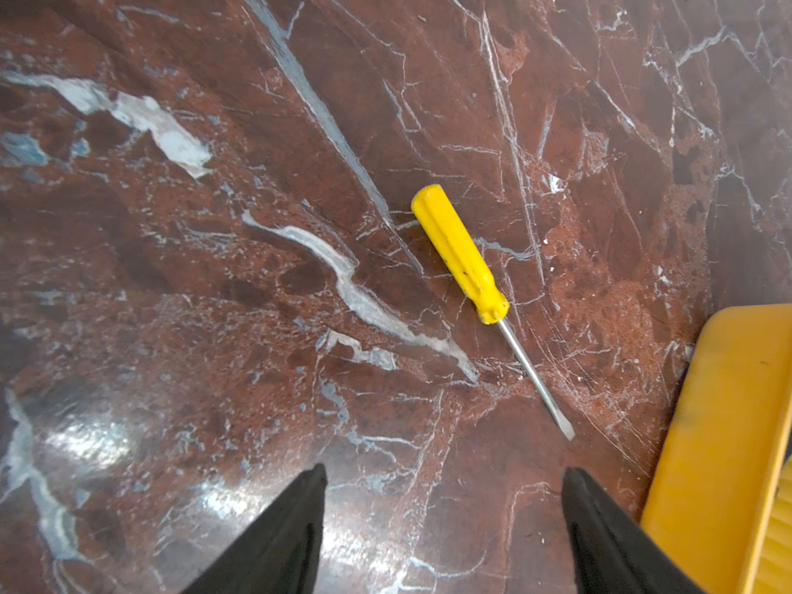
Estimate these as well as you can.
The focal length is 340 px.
**Question:** In which lateral direction, left or right, does the yellow storage box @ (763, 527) sit relative to the gripper?
**Answer:** right

**Question:** Looking at the wrist feed, should the fingers be moved up or down to point at the yellow storage box?
**Answer:** down

**Question:** Give the depth of the yellow storage box relative to the camera. Report lengths in centimeters. Digits only.
**Answer:** 17.0

